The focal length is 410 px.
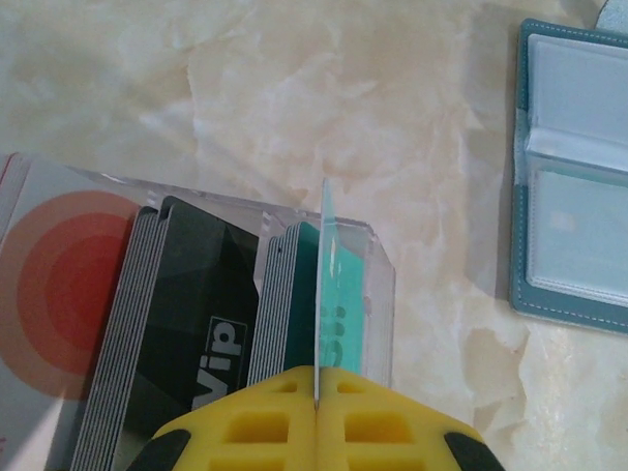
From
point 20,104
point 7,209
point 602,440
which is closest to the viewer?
point 7,209

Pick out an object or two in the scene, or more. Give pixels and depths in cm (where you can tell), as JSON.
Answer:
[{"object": "clear plastic box", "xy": [381, 290]}, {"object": "marbled table", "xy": [300, 93], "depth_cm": 20.0}, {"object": "card holder", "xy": [519, 197], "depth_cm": 18.3}, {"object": "teal-green card", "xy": [323, 281]}]

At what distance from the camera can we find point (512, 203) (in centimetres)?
18.5

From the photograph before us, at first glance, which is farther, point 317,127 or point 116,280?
point 317,127

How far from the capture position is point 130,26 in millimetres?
209

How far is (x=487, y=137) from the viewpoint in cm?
19.7

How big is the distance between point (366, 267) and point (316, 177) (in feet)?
0.235

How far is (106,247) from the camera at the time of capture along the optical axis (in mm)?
105

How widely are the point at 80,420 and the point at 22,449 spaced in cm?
1.2

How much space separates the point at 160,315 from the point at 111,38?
170mm

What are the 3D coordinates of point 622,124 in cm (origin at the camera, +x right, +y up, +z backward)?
(14.7, 5.3, -19.3)

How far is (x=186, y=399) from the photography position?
10.5 cm

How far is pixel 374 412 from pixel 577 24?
0.254 metres

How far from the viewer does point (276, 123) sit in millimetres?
193

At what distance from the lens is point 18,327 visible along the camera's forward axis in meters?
0.087

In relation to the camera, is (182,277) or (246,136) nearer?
(182,277)

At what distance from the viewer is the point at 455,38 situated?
0.712 ft

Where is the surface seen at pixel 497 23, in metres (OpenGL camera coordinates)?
(0.100, 0.116, -0.222)
